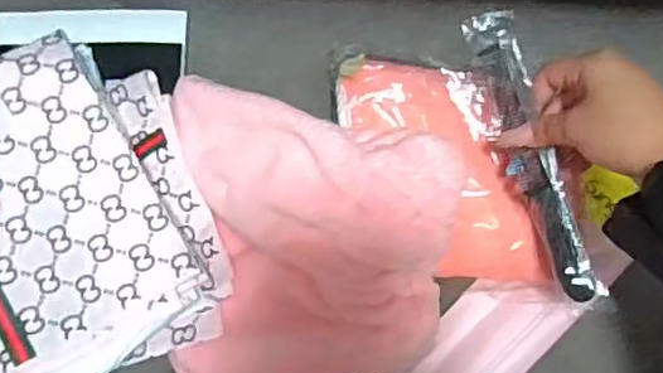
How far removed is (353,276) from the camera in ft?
1.500

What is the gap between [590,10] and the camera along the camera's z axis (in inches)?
22.63

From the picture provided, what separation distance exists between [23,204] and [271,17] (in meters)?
0.232

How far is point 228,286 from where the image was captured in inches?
18.90

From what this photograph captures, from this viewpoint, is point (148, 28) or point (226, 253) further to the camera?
point (148, 28)

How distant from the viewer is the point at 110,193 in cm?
44.4

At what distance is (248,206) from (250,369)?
10.5 cm

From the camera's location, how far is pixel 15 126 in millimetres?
451

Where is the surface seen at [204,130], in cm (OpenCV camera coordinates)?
(-8.1, -3.5, 48.5)

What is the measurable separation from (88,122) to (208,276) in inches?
4.69

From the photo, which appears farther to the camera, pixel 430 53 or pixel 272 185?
pixel 430 53

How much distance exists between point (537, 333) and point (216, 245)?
0.240 metres

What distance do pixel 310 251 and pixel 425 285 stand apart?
7.6cm

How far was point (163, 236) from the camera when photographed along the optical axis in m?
0.443

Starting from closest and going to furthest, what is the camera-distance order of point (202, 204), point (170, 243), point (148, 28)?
1. point (170, 243)
2. point (202, 204)
3. point (148, 28)

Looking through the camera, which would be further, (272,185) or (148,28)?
(148,28)

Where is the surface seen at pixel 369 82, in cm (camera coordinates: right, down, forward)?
(2.8, -7.2, 51.4)

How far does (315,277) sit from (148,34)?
21.7cm

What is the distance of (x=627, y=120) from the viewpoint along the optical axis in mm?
388

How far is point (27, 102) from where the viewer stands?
451 millimetres

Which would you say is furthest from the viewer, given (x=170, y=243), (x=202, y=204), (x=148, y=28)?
(x=148, y=28)

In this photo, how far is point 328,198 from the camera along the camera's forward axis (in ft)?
1.456

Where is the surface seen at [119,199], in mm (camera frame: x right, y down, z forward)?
(-124, 9, 444)
